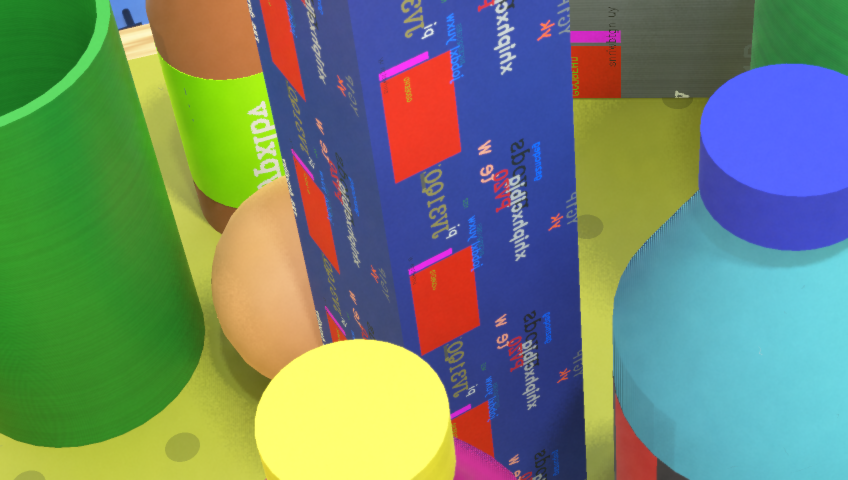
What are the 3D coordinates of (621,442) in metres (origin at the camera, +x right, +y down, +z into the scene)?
(0.038, 0.039, 0.333)

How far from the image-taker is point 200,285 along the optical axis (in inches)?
18.93

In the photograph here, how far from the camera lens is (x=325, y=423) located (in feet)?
0.868

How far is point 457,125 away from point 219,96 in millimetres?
153

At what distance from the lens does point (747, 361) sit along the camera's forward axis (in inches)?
11.48

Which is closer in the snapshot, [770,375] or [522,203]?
[770,375]

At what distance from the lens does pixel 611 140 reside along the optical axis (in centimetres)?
50.3

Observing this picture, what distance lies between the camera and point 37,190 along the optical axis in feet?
1.249

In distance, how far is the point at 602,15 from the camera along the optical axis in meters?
0.489

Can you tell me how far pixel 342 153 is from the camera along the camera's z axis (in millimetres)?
315

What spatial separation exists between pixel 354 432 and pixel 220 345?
8.18 inches

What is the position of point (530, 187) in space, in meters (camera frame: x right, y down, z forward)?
(0.020, -0.010, 0.327)

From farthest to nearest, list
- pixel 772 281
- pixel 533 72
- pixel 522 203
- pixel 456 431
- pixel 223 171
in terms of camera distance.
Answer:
pixel 223 171 > pixel 456 431 > pixel 522 203 > pixel 533 72 > pixel 772 281

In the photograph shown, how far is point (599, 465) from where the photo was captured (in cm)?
43.0

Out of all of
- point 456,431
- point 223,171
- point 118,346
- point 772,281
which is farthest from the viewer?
point 223,171

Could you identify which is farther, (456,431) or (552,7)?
(456,431)

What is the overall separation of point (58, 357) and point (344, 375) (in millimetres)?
169

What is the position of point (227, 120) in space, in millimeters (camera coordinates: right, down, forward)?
(-51, -31, 452)

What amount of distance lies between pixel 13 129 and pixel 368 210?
0.305 ft

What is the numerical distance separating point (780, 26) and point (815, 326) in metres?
0.079

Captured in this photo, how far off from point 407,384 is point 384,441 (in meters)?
0.011

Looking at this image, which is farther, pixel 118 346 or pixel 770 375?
pixel 118 346

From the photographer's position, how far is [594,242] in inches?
18.82
